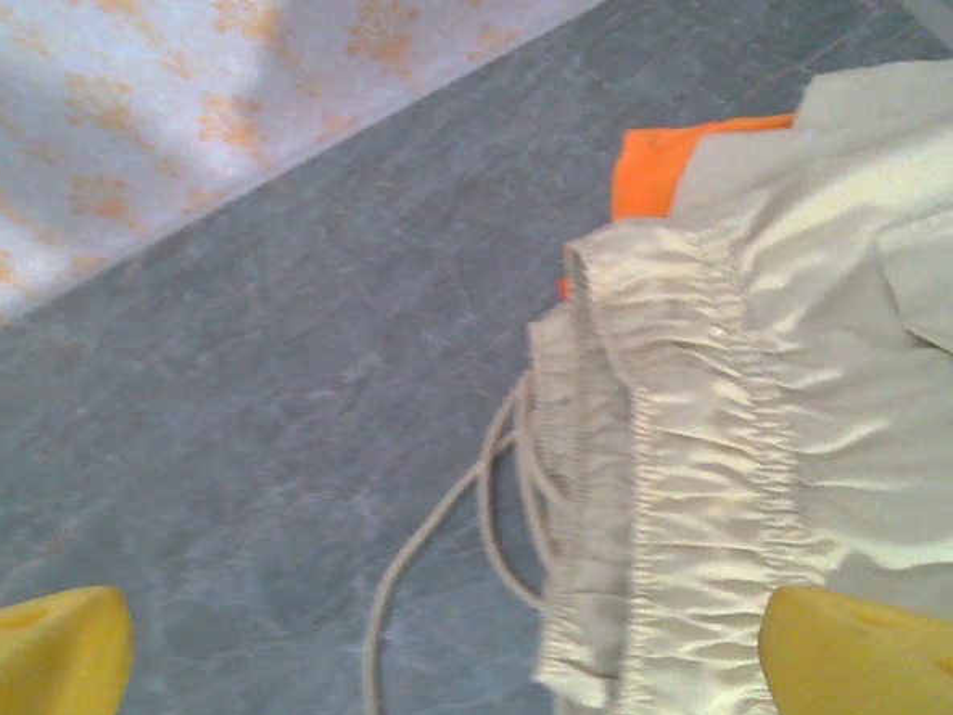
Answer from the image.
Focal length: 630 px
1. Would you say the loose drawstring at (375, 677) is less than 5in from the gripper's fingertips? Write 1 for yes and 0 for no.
0
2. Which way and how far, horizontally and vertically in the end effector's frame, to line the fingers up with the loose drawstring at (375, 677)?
1.3in to the left; 7.1in down
